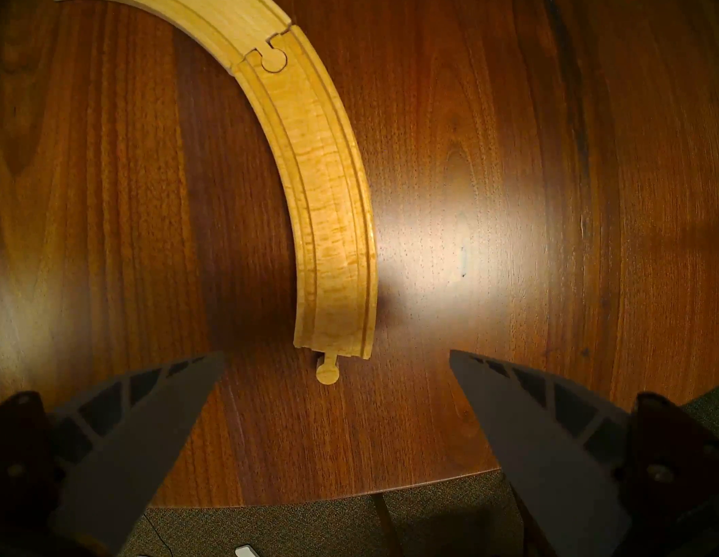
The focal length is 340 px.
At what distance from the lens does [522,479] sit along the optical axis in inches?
2.99

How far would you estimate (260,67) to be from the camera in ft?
0.479

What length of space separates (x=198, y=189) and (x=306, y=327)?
0.091m

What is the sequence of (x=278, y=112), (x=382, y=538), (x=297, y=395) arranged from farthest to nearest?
(x=382, y=538) > (x=297, y=395) > (x=278, y=112)

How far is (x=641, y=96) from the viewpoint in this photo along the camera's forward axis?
178 millimetres

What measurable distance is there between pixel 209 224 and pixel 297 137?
64 millimetres

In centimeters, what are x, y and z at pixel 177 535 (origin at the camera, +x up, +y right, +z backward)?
(-92.8, -64.0, -101.0)

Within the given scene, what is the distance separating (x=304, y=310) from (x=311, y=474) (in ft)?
0.337

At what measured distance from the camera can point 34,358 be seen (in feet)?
0.532

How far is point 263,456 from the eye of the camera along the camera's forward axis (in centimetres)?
18.4

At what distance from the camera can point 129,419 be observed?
0.065 m

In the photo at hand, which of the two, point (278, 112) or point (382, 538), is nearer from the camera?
point (278, 112)

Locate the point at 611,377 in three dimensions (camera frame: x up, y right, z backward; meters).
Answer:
(-0.065, 0.164, -0.200)

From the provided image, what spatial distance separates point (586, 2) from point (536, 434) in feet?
0.829

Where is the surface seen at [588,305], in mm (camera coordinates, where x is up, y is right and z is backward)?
(-17, 138, -191)

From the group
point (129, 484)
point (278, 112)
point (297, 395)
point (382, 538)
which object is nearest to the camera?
point (129, 484)

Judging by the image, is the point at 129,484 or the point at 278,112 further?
the point at 278,112

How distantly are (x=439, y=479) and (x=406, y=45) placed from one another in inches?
9.83

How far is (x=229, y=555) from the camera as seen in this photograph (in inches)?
40.99

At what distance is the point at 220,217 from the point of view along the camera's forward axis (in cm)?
16.4

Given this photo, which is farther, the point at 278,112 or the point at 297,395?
the point at 297,395

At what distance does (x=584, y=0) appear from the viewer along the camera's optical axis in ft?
0.546

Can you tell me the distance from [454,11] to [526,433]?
20.2 centimetres
